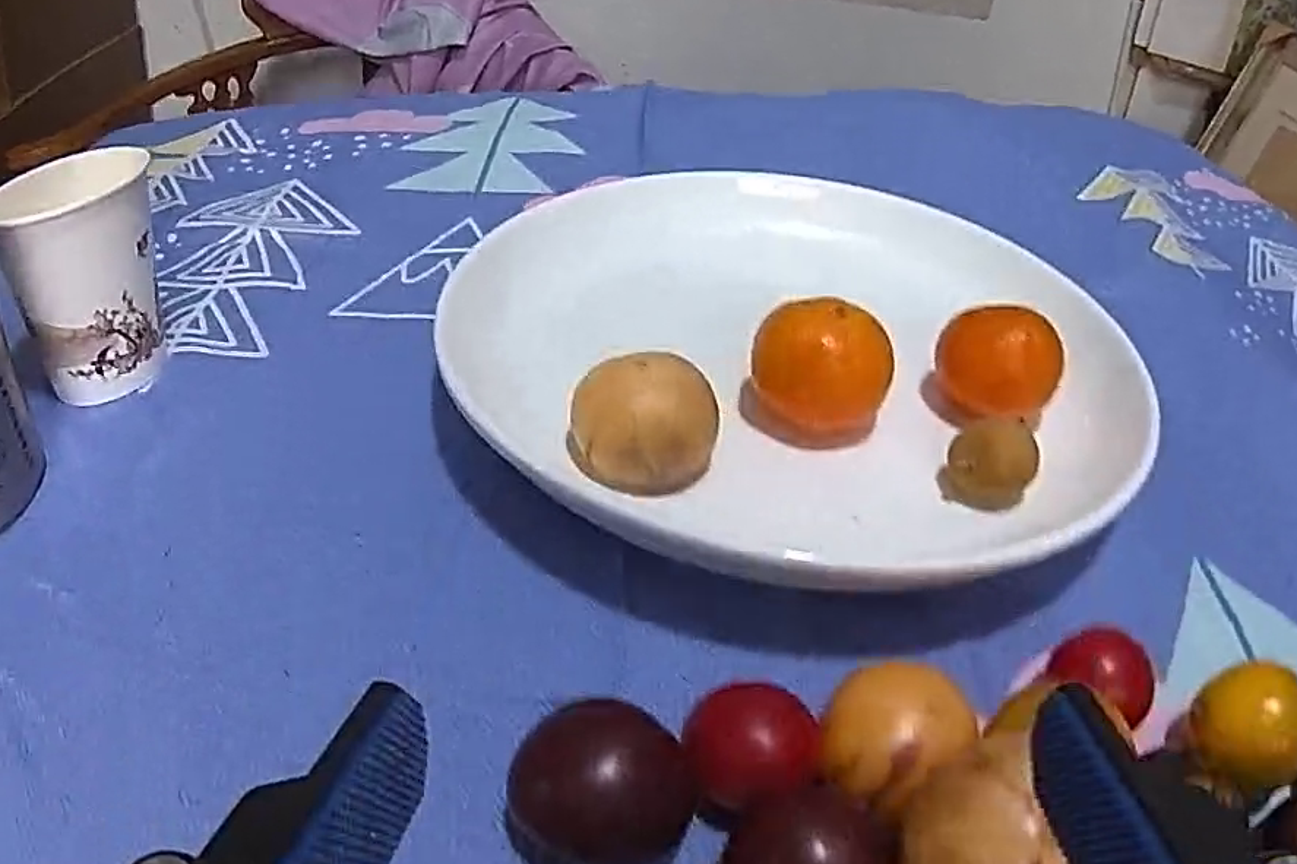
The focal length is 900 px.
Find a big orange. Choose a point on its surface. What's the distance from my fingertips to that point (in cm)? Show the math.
Where the fingertips would meet: pixel (724, 696), depth ≈ 13.1 cm
Big orange: pixel (825, 360), depth ≈ 28.4 cm
Ahead = object depth - fingertip depth = 28.4 - 13.1 = 15.3 cm
Right of the fingertips ≈ 3.2 cm
Down from the fingertips ≈ -6.7 cm
Total distance = √(ahead² + right² + down²) = √(15.3² + 3.2² + (-6.7)²) = 17.0 cm
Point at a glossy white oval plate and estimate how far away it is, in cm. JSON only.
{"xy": [679, 260], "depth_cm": 38.6}
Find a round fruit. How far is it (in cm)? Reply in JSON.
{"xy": [597, 794], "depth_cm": 17.2}
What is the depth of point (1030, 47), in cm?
139.3
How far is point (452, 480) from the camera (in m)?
0.283
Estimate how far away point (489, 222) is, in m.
0.420
